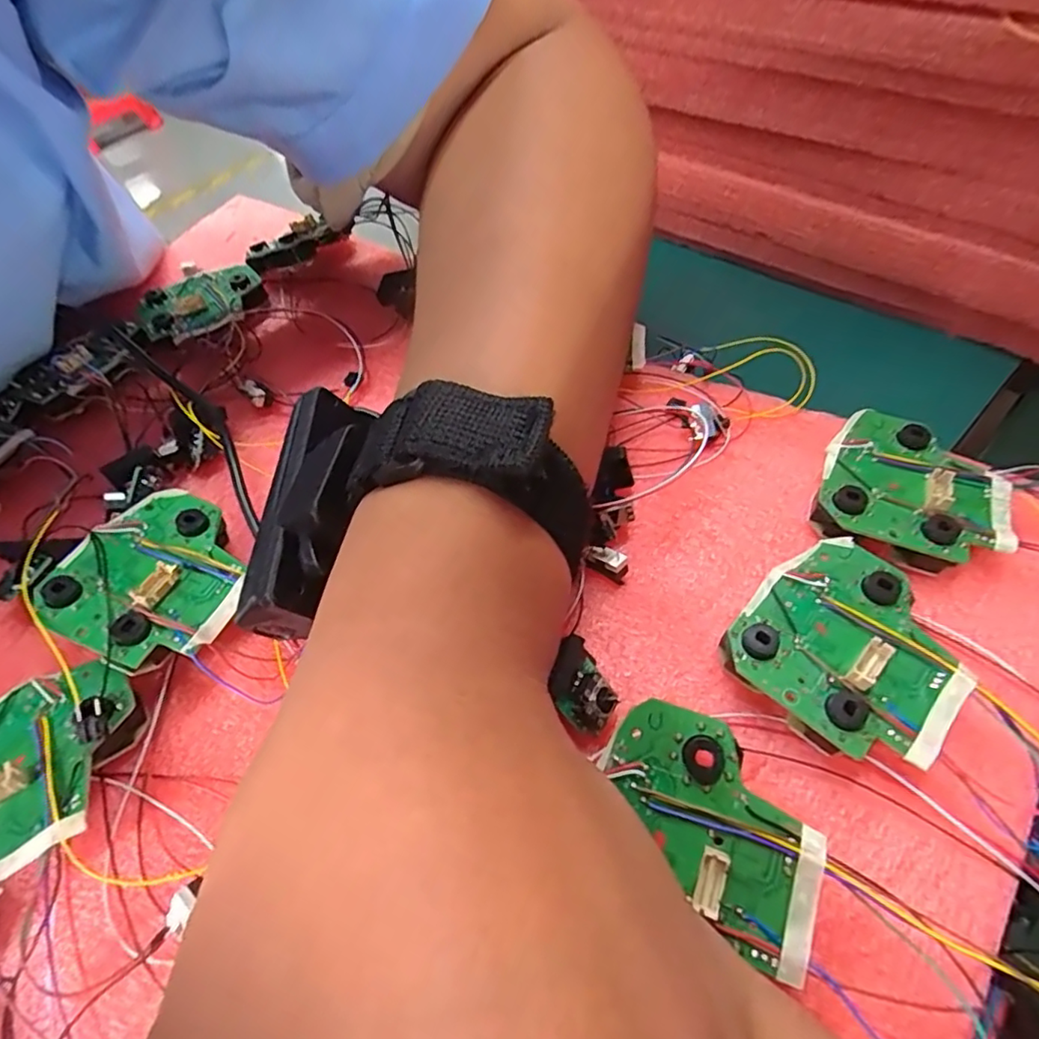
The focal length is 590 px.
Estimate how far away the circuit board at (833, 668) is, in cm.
16.0
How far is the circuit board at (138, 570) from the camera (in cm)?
17.7
